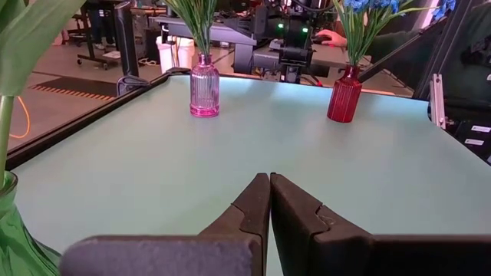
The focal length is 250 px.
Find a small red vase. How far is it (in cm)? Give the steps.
Location: (347, 90)
Opposite edges: (337, 121), (353, 66)
Apparent size = √((353 − 337)² + (121 − 66)²) = 57 px
Physical size ≈ 12.3 cm
Depth = focal length × physical size ÷ apparent size = 250 × 12.3 ÷ 57 = 53.9 cm
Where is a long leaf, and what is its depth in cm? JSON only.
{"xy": [28, 35], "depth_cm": 11.8}
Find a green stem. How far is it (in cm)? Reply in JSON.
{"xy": [8, 99], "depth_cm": 12.1}
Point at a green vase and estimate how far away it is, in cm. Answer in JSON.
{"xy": [28, 259], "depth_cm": 14.0}
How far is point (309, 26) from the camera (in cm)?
58.8
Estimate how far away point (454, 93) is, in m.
0.681
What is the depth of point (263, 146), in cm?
44.3
